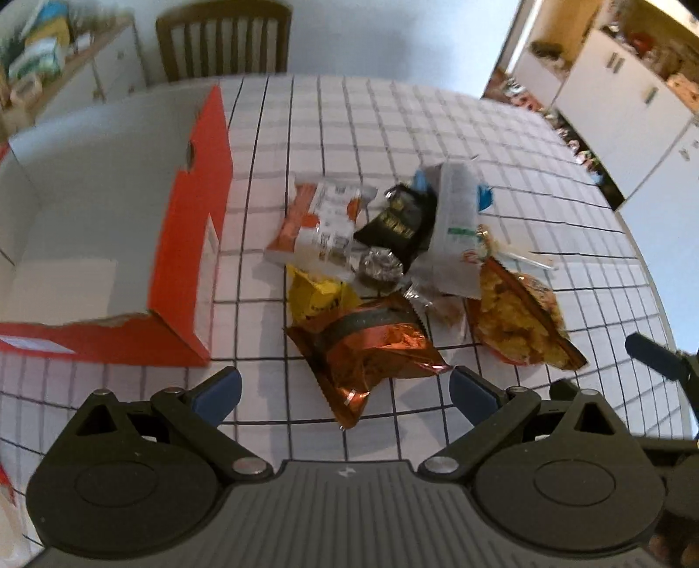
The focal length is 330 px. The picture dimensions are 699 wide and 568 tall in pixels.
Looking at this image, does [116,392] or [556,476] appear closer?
[556,476]

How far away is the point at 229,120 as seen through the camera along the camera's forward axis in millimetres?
348

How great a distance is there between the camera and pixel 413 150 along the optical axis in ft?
1.17

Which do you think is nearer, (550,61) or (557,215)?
(557,215)

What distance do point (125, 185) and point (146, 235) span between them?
8.6cm

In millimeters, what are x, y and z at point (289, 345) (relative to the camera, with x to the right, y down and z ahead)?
(-41, 40, 236)

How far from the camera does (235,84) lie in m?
0.39

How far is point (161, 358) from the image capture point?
7.52 inches

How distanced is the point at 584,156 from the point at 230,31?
7.360ft

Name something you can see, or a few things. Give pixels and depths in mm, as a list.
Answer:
- black packet (398,223): 271 mm
- white-orange packet (319,223): 257 mm
- yellow packet (315,297): 216 mm
- white tube-shaped pack (455,210): 238 mm
- open red cardboard box (192,210): 187 mm
- copper-orange foil bag (371,350): 185 mm

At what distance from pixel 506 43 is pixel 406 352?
3.17 m

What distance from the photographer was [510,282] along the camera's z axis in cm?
20.1

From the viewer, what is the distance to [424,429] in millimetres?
218

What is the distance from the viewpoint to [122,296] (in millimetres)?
232

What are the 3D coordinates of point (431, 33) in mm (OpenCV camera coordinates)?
(293, -873, 823)

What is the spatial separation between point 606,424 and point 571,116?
2593 mm

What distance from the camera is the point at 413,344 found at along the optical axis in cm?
19.9

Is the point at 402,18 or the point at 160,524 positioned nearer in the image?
the point at 160,524
